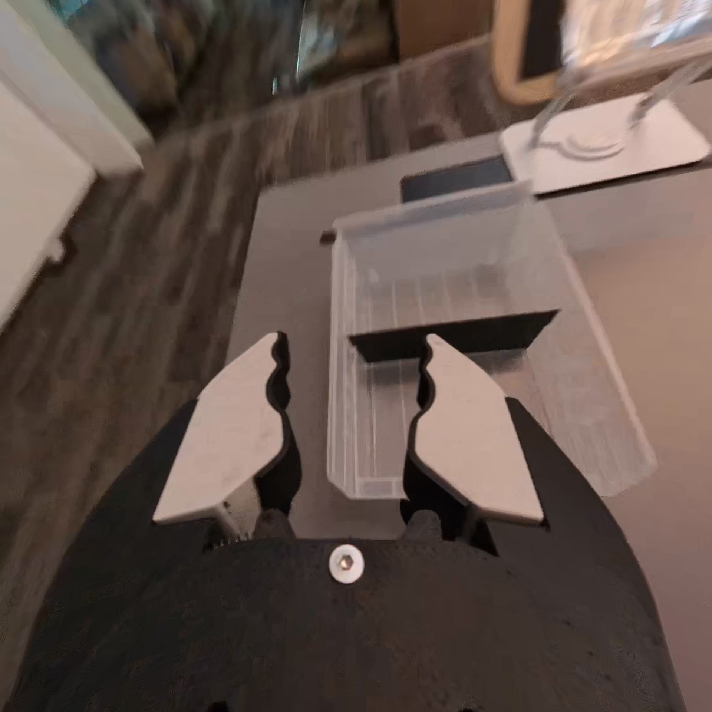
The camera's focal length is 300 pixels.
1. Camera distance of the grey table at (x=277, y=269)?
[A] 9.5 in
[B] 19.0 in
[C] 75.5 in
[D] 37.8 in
[B] 19.0 in
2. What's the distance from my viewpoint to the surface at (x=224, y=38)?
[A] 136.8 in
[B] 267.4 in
[A] 136.8 in
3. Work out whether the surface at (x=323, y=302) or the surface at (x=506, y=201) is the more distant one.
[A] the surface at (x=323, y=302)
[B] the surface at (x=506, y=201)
[A] the surface at (x=323, y=302)
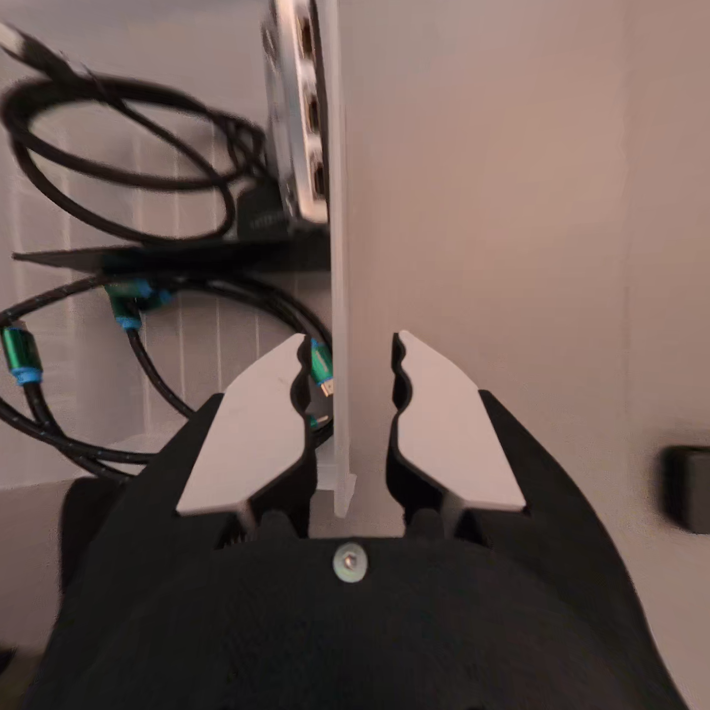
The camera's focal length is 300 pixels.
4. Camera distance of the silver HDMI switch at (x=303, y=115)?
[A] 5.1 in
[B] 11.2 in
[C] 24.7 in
[A] 5.1 in
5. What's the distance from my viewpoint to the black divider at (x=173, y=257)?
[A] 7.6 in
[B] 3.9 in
[A] 7.6 in
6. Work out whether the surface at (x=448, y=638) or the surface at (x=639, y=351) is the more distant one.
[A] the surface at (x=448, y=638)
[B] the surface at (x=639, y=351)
[B] the surface at (x=639, y=351)
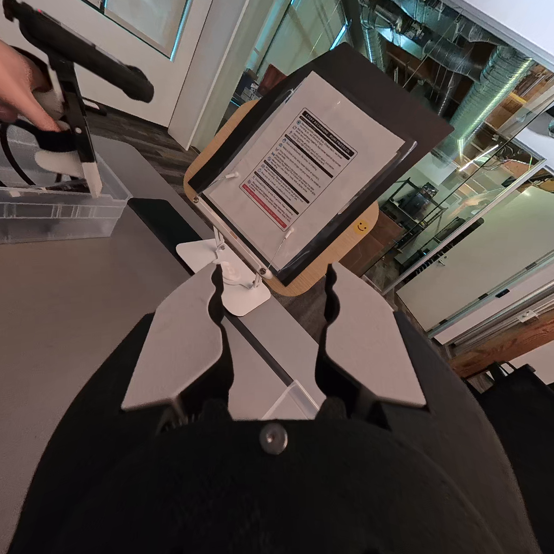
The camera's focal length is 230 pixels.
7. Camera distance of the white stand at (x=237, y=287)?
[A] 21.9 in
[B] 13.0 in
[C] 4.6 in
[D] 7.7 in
[A] 21.9 in
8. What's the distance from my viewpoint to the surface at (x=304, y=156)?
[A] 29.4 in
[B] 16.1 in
[B] 16.1 in
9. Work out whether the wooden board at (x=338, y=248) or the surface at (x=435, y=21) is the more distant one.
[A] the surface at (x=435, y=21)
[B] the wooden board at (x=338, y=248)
[A] the surface at (x=435, y=21)
